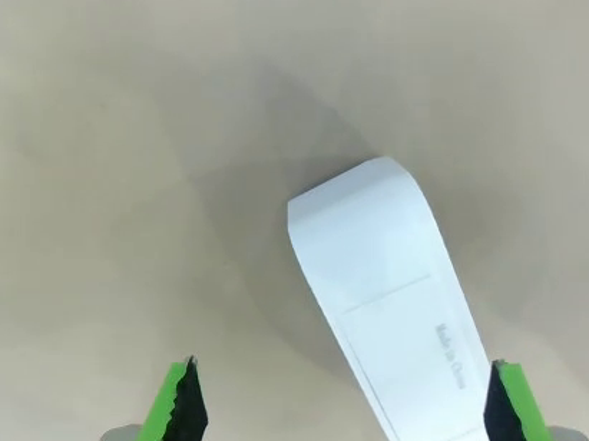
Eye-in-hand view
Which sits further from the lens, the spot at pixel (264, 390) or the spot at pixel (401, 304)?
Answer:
the spot at pixel (264, 390)
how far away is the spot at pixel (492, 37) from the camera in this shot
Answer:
about 8.5 in
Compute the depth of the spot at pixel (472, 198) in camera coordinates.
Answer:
about 9.3 in
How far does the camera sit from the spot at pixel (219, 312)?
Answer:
about 9.8 in
